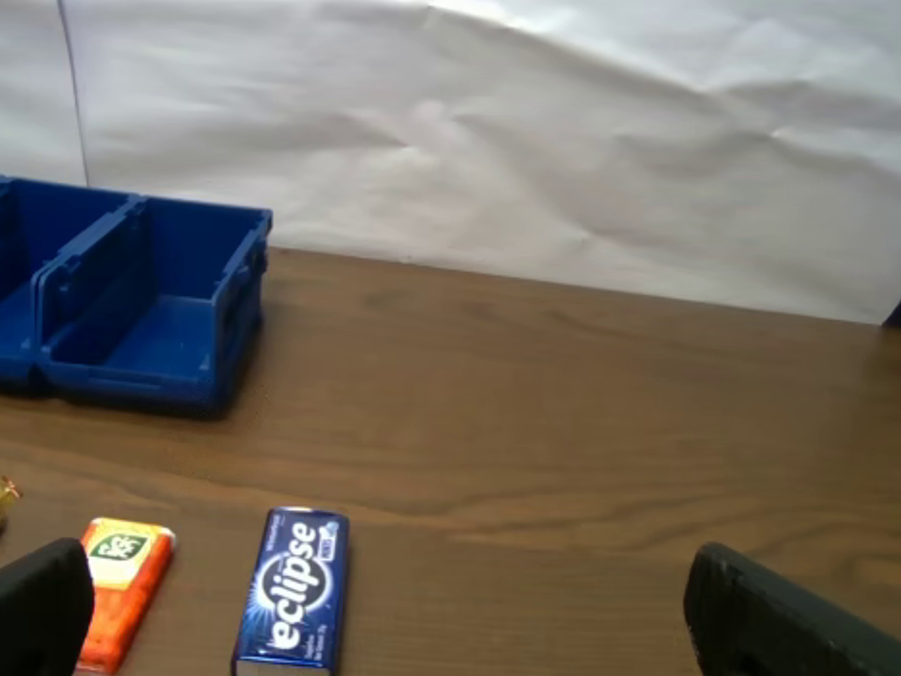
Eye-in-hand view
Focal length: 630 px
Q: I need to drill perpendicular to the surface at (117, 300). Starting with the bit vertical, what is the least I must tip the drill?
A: about 87°
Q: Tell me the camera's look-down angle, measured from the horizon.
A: about 29°
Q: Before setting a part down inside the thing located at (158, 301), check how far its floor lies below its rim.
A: about 8.0 cm
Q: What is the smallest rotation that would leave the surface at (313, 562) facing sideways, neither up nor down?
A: about 89°
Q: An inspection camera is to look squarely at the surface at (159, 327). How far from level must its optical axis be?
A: about 89°
